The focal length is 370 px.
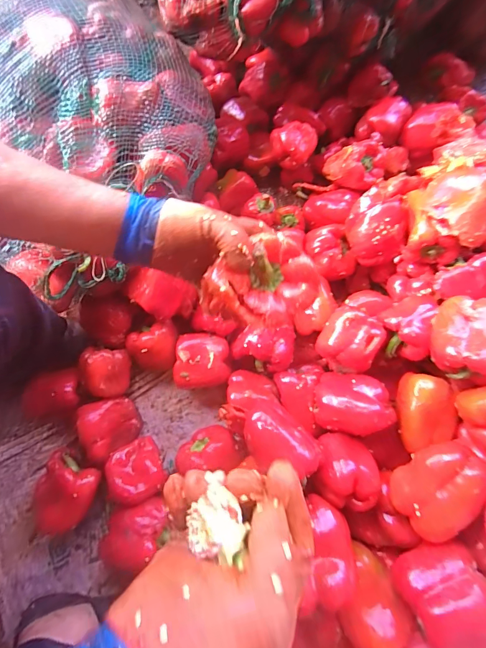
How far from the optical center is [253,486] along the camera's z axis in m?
0.269

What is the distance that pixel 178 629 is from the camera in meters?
0.219

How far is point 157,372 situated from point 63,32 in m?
0.581

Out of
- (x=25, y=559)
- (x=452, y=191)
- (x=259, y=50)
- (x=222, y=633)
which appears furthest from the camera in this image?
(x=259, y=50)

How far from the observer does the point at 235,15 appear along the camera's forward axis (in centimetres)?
48.9

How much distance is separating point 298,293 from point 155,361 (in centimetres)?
35.2

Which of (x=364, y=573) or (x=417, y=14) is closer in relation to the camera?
(x=364, y=573)

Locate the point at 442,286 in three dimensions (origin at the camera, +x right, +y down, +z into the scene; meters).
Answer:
(0.297, -0.069, 0.585)

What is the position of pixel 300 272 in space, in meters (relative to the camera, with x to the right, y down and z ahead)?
(0.054, -0.057, 0.362)

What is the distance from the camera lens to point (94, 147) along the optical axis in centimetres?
48.9

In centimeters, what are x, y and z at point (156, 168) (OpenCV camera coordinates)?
(-12.9, -23.4, 49.7)

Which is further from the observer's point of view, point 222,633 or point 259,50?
point 259,50

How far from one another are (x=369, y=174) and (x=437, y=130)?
0.148m

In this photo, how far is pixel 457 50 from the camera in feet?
2.580

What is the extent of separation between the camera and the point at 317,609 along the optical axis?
53.4cm

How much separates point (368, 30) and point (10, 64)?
64.5 cm

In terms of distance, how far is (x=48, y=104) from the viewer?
1.561 feet

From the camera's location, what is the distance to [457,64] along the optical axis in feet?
2.502

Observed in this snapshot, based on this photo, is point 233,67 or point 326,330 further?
point 233,67

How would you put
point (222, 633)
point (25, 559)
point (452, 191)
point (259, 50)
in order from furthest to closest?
point (259, 50), point (25, 559), point (452, 191), point (222, 633)

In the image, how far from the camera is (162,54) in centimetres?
51.6

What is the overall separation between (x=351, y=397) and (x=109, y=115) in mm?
546

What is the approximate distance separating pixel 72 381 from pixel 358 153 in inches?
24.77
